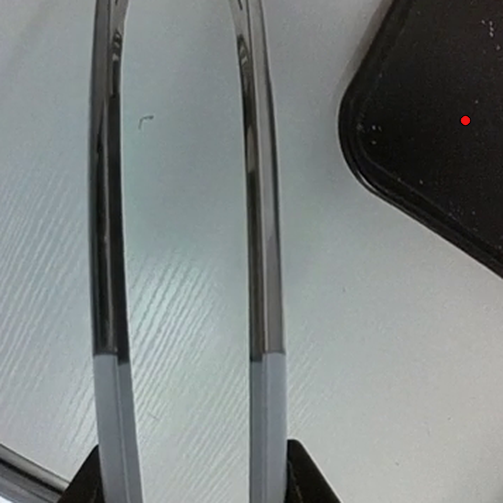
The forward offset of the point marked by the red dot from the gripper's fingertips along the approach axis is 7.2 inches.
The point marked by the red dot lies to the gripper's right.
